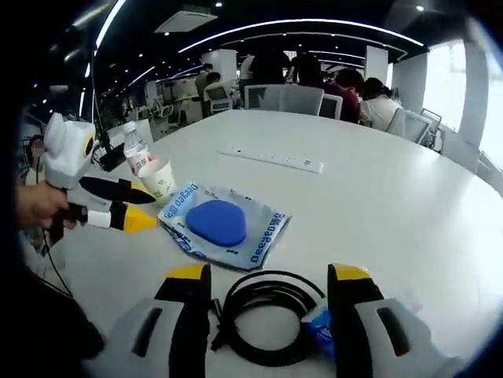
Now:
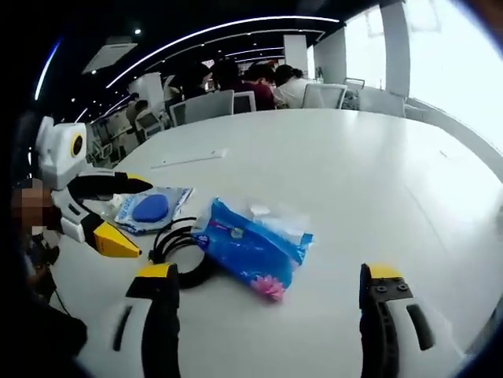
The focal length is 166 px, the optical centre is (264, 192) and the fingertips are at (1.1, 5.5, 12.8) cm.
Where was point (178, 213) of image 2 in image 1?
[269, 257]
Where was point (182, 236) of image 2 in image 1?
[268, 293]
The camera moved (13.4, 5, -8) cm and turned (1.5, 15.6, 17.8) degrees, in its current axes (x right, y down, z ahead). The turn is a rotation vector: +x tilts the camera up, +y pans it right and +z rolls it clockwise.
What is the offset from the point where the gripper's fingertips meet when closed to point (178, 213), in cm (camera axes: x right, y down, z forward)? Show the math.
Same point in image 1: (269, 257)
Lens distortion: too large to triangulate
Depth by eye: about 29.6 cm
Right of the camera: about -17.0 cm
Down from the camera: about 4.3 cm
Offset = (right, down, depth) - fingertips = (-17.0, 4.3, 29.6) - (1.1, 5.5, 12.8) = (-18.1, -1.2, 16.8) cm
Would the fingertips close on that exact spot? no
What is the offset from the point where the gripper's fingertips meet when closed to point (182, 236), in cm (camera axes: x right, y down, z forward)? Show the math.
Same point in image 1: (268, 293)
Lens distortion: too large to triangulate
Depth by eye: about 24.8 cm
Right of the camera: about -13.7 cm
Down from the camera: about 7.5 cm
Offset = (right, down, depth) - fingertips = (-13.7, 7.5, 24.8) - (1.1, 5.5, 12.8) = (-14.8, 2.0, 12.0) cm
Would the fingertips close on that exact spot? no
